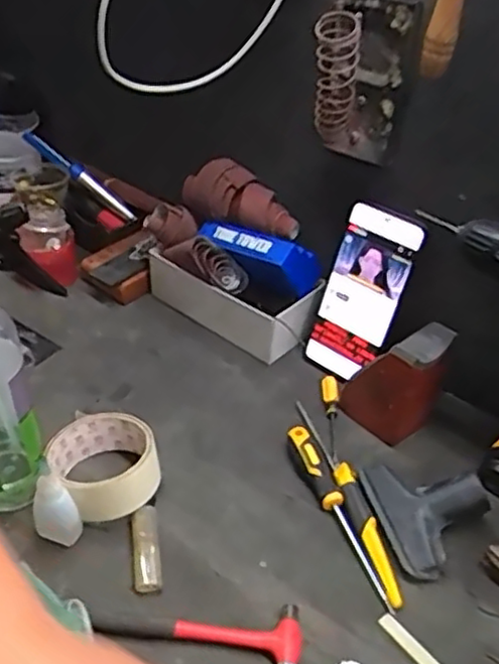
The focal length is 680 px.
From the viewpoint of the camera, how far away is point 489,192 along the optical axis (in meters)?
0.518

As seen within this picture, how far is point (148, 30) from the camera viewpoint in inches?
30.53

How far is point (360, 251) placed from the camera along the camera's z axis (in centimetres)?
61.9

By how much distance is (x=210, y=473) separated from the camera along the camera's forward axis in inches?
22.07

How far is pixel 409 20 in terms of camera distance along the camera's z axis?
0.505m

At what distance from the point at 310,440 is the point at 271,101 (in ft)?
1.177

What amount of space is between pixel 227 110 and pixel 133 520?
0.477m

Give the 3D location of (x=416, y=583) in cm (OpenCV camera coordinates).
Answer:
(12.1, 18.2, 48.4)

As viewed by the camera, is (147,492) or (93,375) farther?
(93,375)

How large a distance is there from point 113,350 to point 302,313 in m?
0.193

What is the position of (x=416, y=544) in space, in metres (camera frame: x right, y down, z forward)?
(0.125, 0.159, 0.501)

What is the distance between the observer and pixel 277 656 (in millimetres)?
426

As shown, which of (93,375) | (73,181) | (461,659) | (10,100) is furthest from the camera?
(10,100)

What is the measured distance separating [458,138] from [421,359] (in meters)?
0.168

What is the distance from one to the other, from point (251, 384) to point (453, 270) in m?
0.209

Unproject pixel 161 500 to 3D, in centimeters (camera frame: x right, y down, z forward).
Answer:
(-7.1, 13.6, 53.3)

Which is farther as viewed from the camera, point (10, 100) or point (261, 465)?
point (10, 100)

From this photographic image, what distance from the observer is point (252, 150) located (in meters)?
0.790

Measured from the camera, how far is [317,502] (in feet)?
1.760

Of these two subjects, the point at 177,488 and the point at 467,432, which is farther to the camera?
the point at 467,432

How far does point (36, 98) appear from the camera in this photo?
92.3 cm

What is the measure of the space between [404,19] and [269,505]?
0.371 meters

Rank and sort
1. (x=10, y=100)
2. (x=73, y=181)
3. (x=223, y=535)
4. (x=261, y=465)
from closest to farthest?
(x=223, y=535) → (x=261, y=465) → (x=73, y=181) → (x=10, y=100)
